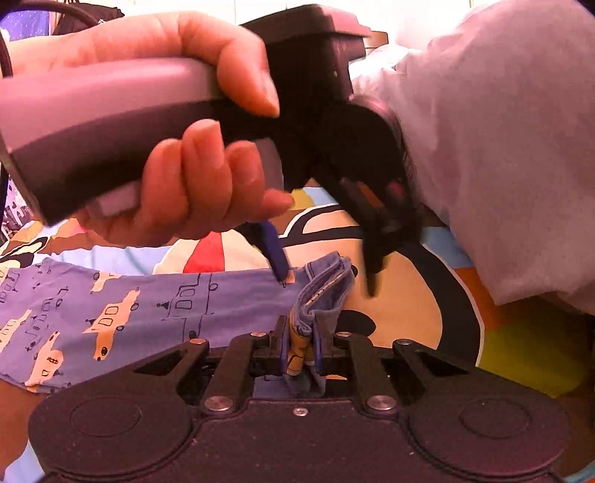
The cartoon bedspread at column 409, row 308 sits 22.0 cm from the camera.
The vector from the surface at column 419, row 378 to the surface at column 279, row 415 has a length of 3.7 cm.
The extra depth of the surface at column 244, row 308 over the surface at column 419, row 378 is 16.7 cm.
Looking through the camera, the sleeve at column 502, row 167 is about 14.6 cm away.
